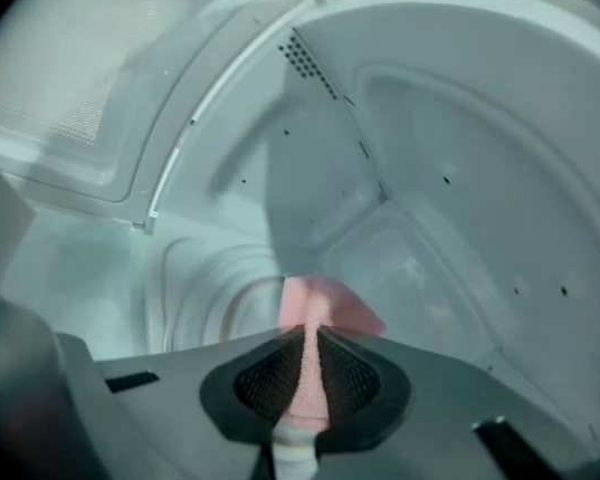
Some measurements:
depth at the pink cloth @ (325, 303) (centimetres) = 11.6
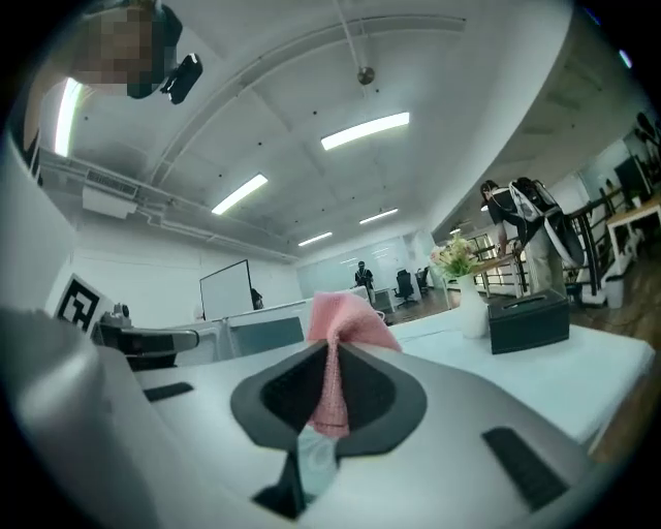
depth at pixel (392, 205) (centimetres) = 545.2
